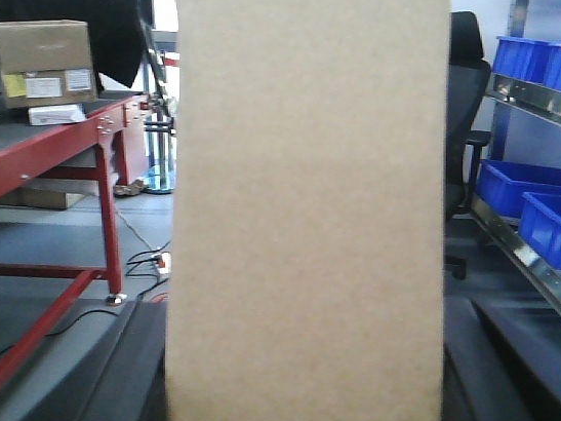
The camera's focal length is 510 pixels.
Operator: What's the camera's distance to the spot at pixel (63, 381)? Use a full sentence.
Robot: The camera's distance to the spot at pixel (63, 381) comes out to 0.078 meters.
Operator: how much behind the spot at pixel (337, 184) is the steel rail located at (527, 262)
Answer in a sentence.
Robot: The range offset of the steel rail located at (527, 262) beyond the spot at pixel (337, 184) is 1.777 meters.
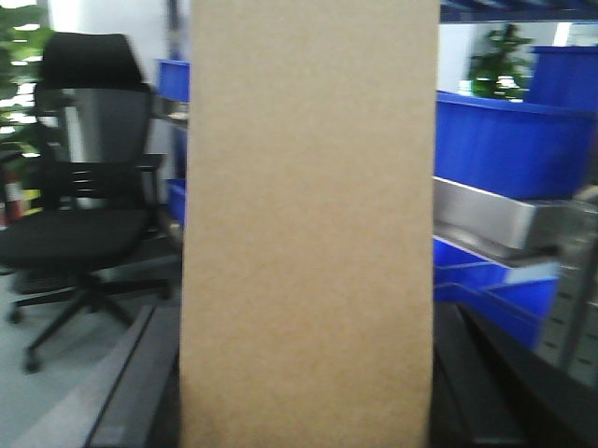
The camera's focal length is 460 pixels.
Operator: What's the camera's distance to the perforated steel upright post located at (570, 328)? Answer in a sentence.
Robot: The camera's distance to the perforated steel upright post located at (570, 328) comes out to 0.733 meters.
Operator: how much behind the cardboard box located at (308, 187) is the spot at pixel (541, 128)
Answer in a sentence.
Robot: The range offset of the spot at pixel (541, 128) beyond the cardboard box located at (308, 187) is 0.730 meters.
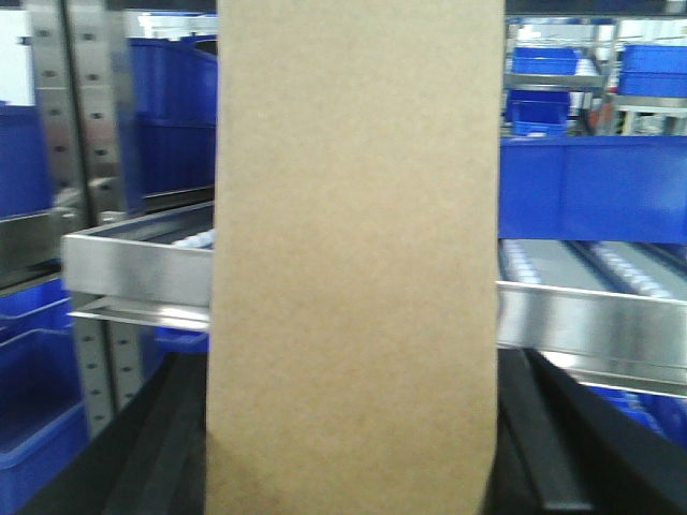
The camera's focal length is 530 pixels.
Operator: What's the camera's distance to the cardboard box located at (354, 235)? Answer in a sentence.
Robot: The camera's distance to the cardboard box located at (354, 235) comes out to 0.086 meters.
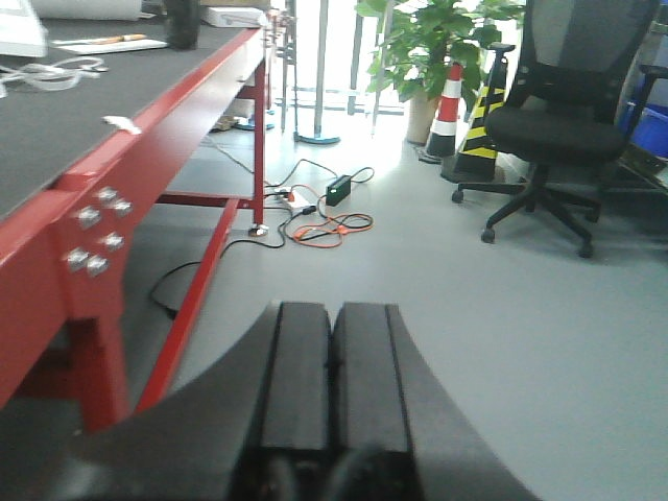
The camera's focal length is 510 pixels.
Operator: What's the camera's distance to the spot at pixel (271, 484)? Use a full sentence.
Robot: The camera's distance to the spot at pixel (271, 484) comes out to 0.073 meters.
